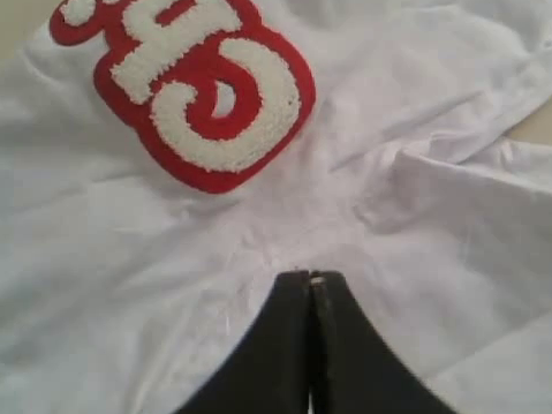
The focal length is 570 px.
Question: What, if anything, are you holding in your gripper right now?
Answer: I don't see anything held in my gripper, whose dark fingers are over the white fabric.

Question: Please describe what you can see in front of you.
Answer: A wrinkled white piece of fabric, which looks like a garment, fills most of the view. Near the top left it has a fuzzy red patch with white lettering, and small bits of a beige surface show at the edges. The dark fingers of my gripper come in from the bottom.

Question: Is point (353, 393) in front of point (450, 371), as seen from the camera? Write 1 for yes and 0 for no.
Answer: 1

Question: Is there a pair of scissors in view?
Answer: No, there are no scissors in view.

